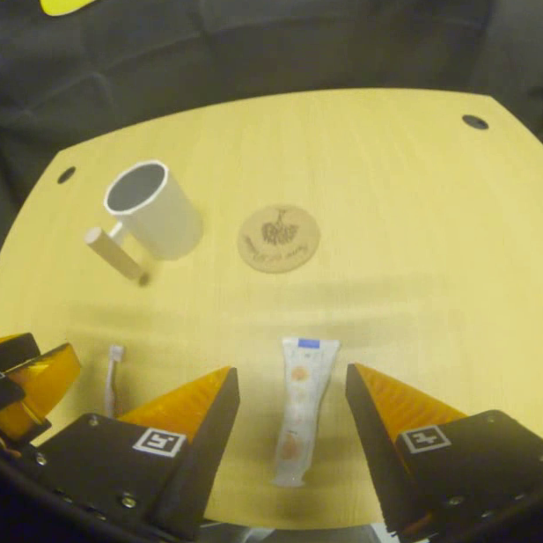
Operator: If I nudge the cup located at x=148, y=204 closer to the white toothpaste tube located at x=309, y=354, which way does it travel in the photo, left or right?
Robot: right
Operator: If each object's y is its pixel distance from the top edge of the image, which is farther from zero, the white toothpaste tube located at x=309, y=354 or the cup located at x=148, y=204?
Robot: the white toothpaste tube
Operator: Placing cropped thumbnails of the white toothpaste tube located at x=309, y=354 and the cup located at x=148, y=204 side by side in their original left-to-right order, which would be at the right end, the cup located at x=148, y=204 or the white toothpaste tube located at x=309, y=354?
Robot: the white toothpaste tube
